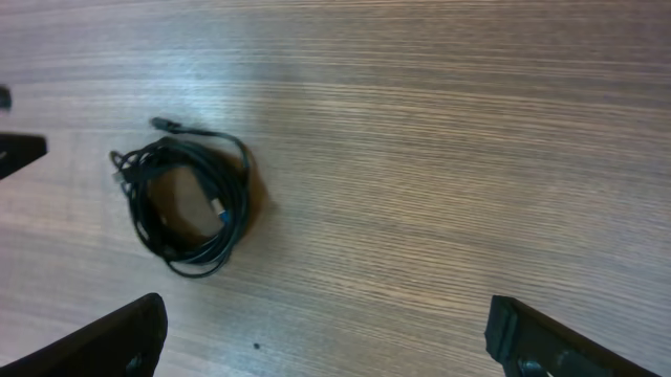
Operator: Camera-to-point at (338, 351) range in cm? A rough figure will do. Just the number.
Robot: 25
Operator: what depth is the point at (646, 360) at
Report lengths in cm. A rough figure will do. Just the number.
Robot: 20
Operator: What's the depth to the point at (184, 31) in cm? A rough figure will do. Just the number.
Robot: 28
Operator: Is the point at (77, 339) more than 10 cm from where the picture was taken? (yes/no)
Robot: No
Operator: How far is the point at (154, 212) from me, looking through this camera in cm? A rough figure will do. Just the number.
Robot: 29
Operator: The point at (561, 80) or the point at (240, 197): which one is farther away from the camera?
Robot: point at (240, 197)
